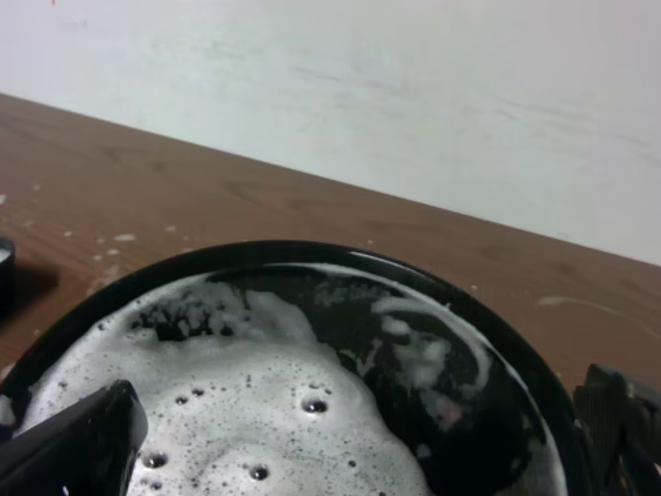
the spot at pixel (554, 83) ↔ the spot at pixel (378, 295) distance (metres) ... 0.341
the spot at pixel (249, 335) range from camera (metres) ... 0.349
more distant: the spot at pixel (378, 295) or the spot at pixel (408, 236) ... spot at pixel (408, 236)
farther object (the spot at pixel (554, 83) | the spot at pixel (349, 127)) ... spot at pixel (349, 127)
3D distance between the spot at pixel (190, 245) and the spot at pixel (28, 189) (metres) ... 0.215
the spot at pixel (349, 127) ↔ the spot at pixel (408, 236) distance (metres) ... 0.182
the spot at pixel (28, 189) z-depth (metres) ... 0.508
